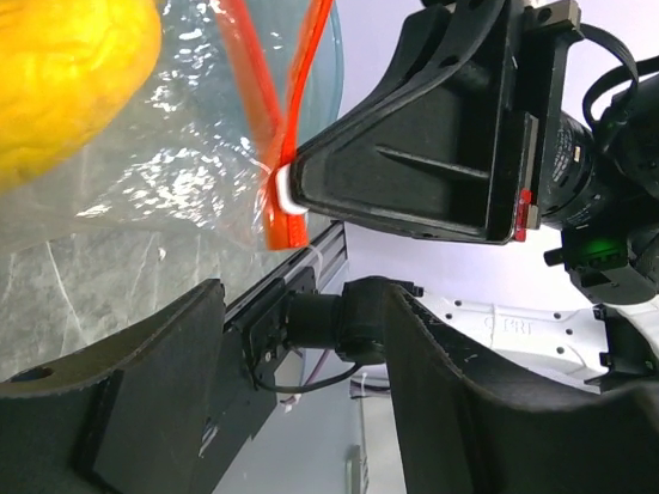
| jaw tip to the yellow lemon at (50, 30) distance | 9.7 cm |
